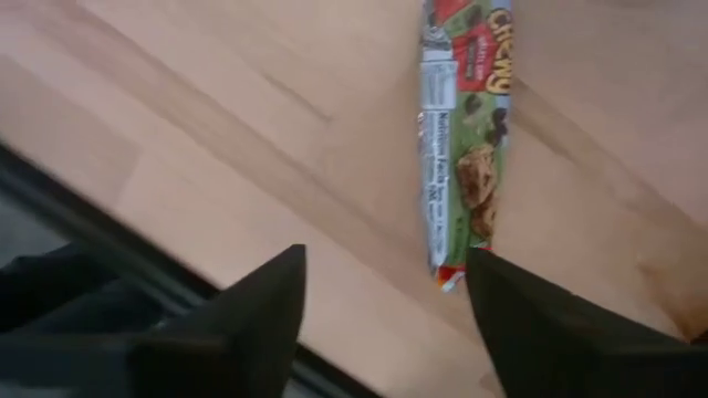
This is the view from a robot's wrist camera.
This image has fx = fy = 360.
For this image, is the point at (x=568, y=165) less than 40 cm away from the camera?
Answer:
yes
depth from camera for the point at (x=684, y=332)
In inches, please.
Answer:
7.6 in
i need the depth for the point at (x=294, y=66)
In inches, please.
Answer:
7.0 in
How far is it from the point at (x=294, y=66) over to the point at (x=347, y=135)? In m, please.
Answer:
0.043 m
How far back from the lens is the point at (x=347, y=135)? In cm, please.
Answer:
18.6 cm
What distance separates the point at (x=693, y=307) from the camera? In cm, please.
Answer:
19.0 cm
